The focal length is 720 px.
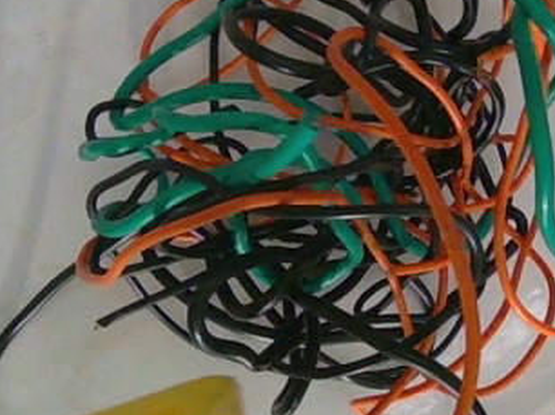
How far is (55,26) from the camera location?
0.168 metres

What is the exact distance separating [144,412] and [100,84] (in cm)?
10.1

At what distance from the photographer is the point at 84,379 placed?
0.562ft

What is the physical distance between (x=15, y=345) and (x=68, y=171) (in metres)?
0.039

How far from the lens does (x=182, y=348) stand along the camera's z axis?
17.4 cm

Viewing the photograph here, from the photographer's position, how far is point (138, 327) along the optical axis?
0.567 ft

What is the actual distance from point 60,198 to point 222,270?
0.050 metres

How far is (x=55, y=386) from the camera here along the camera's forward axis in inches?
6.71

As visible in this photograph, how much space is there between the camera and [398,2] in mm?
177

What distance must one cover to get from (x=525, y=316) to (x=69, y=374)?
10.6 centimetres

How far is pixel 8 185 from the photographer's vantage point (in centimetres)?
16.7

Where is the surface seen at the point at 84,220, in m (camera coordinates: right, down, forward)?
(-0.043, 0.002, 0.170)

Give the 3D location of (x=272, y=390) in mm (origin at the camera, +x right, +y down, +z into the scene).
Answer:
(0, 44, 178)

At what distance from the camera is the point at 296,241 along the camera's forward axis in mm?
142

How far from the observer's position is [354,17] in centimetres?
16.7

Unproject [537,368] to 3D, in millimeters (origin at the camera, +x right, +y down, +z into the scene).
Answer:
(71, 44, 189)
